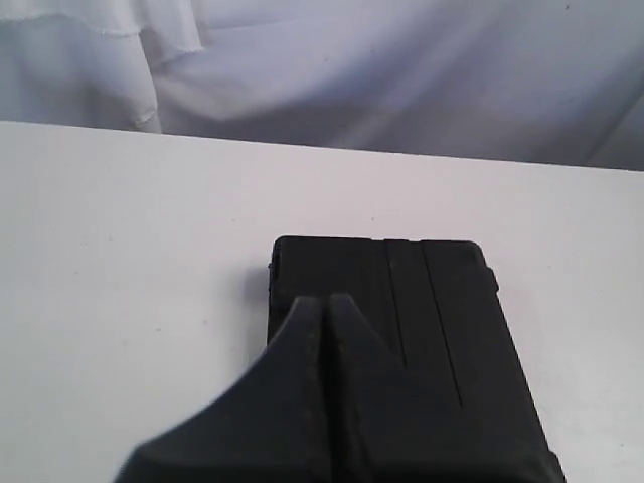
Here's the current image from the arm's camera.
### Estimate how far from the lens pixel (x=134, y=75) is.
about 809mm

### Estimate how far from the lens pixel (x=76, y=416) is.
about 423mm

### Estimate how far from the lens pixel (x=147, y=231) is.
about 569mm

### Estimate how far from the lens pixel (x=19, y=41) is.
about 783mm

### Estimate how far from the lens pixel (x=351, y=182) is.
about 653mm

